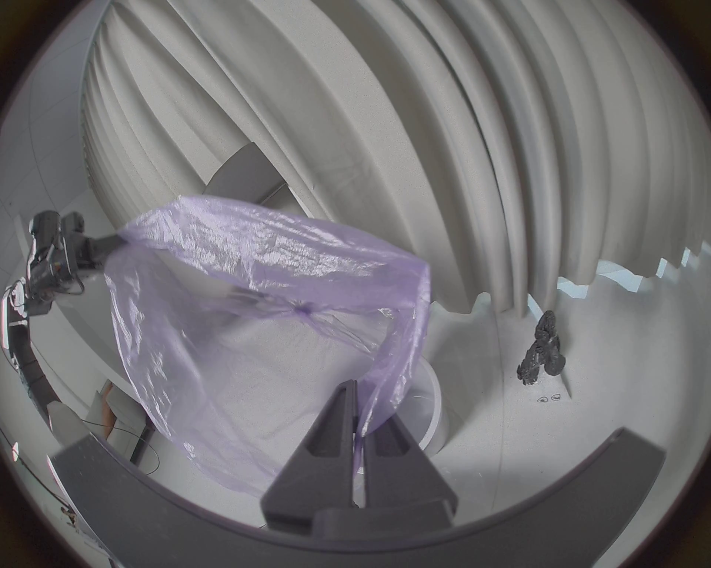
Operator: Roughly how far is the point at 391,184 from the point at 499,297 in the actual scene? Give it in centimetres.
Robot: 40.7cm
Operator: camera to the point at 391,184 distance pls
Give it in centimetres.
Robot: That's 40.7cm.
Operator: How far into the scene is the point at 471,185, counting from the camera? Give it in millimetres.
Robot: 299mm from the camera.
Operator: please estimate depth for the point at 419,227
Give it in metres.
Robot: Around 0.439m.
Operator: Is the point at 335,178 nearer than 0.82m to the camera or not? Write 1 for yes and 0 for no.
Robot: 1
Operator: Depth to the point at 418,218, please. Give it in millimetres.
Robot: About 417mm.
